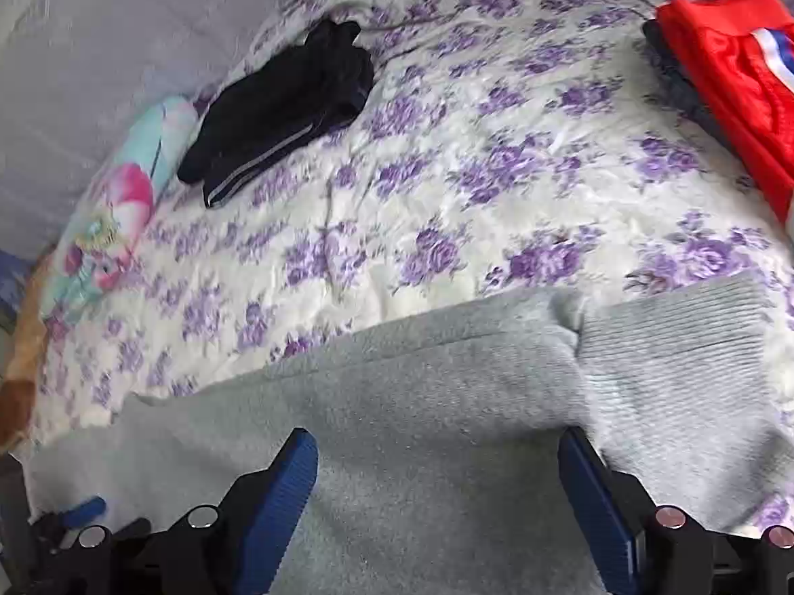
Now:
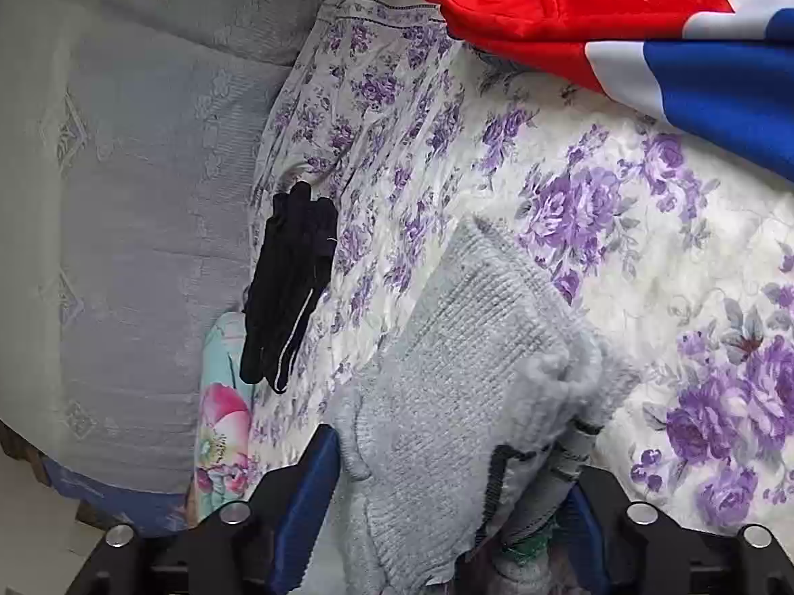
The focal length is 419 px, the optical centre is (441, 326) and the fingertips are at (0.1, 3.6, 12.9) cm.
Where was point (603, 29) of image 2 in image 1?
out of view
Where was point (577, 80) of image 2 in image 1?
[765, 192]
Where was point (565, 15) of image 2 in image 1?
[791, 147]
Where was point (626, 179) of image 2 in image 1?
[773, 287]
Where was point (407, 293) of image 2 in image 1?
[485, 209]
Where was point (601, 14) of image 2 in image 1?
out of view
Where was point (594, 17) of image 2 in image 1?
out of view
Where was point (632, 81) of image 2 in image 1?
out of view
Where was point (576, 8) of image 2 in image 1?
out of view
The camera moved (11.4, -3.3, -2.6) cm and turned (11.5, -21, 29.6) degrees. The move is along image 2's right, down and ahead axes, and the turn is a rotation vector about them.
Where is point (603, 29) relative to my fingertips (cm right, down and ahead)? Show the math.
In image 1: out of view, so can't triangulate
Depth by eye ≈ 11.6 cm
Right of the camera ≈ 6.0 cm
Down from the camera ≈ -10.9 cm
From the fingertips = (right, down, depth) - fingertips = (6.0, -10.9, 11.6) - (0.1, 3.6, 12.9) = (5.9, -14.5, -1.3) cm
Between the fingers? no
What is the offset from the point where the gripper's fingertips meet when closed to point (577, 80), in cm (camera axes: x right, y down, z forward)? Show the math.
In image 1: (765, 192)
Lens distortion: too large to triangulate
Depth by eye ≈ 14.2 cm
Right of the camera ≈ 5.5 cm
Down from the camera ≈ -10.0 cm
From the fingertips = (right, down, depth) - fingertips = (5.5, -10.0, 14.2) - (0.1, 3.6, 12.9) = (5.4, -13.6, 1.3) cm
Between the fingers? no
